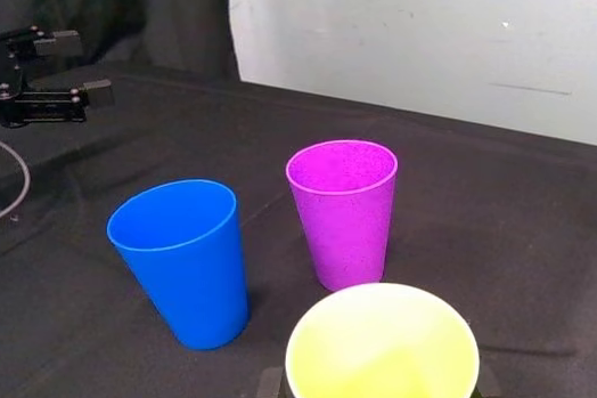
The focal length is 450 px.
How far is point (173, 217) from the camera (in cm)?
25.7
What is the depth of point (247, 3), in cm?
91.8
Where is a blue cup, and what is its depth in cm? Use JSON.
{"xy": [185, 260], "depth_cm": 21.0}
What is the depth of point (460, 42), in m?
0.71
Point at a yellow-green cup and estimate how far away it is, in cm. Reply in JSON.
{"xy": [379, 378], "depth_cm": 18.3}
